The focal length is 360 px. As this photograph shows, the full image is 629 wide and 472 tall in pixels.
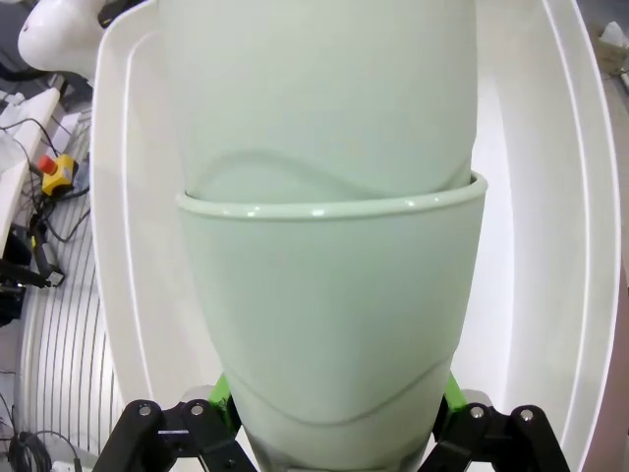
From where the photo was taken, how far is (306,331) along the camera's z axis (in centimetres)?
6.5

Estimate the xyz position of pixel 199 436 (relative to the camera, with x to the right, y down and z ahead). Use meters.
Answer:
(-0.031, 0.050, 0.082)

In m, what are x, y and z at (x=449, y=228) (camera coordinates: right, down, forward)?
(0.024, -0.003, 0.060)

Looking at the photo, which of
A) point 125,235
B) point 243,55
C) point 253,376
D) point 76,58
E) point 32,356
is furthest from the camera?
point 32,356

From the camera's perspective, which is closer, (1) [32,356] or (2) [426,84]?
(2) [426,84]

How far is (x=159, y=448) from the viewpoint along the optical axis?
82mm

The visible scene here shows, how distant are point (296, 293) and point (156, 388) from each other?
0.613 ft

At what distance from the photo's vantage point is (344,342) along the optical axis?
2.58 inches

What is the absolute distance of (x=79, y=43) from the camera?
400 mm

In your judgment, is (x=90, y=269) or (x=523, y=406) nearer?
(x=523, y=406)

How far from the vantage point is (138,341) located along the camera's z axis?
19.2 cm

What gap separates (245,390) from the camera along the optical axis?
8.2cm

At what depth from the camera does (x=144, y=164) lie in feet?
0.65

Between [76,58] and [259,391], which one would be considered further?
[76,58]

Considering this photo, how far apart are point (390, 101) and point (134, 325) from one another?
0.650 ft

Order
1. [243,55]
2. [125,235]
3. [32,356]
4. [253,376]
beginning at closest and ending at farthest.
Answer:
[243,55] → [253,376] → [125,235] → [32,356]

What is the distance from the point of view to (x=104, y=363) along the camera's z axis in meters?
0.56

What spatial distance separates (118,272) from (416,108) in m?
0.19

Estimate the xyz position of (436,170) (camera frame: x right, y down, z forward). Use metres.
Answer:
(0.021, -0.013, 0.057)

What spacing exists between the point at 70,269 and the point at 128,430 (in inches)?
28.97

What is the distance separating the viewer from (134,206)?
19.4cm

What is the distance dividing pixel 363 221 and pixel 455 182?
0.068 ft

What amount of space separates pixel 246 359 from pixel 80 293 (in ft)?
2.35
